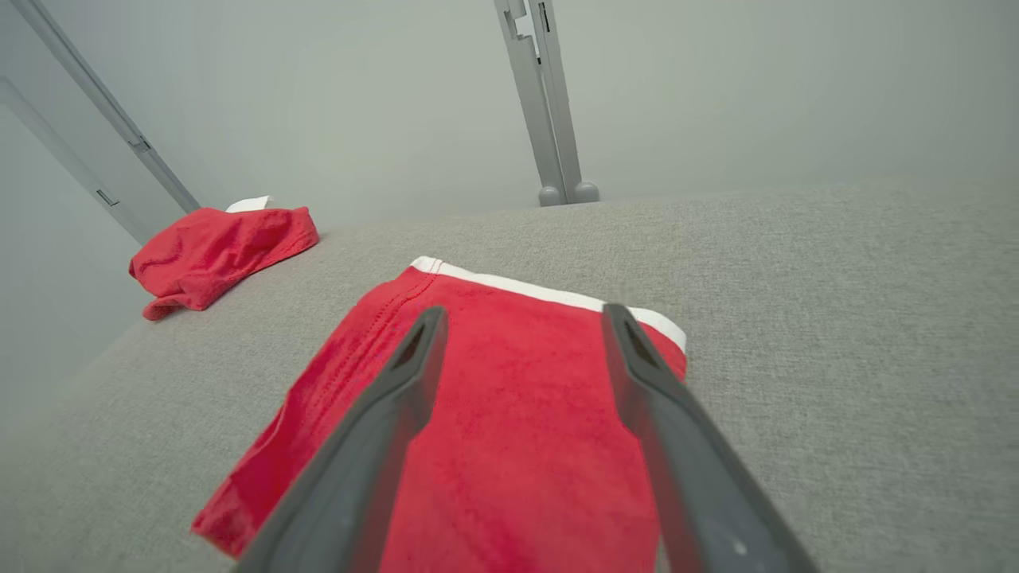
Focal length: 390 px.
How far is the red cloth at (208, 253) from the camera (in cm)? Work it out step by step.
Real span ≈ 18.4 cm
Edges: (147, 290), (285, 209)
Span in pixels = √((285 - 147)² + (290 - 209)²) = 160 px
Depth = focal length · real span / span in pixels = 390 · 18.4 / 160 = 44.8 cm
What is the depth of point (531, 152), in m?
0.659
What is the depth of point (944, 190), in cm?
25.2
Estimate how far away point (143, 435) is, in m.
0.276
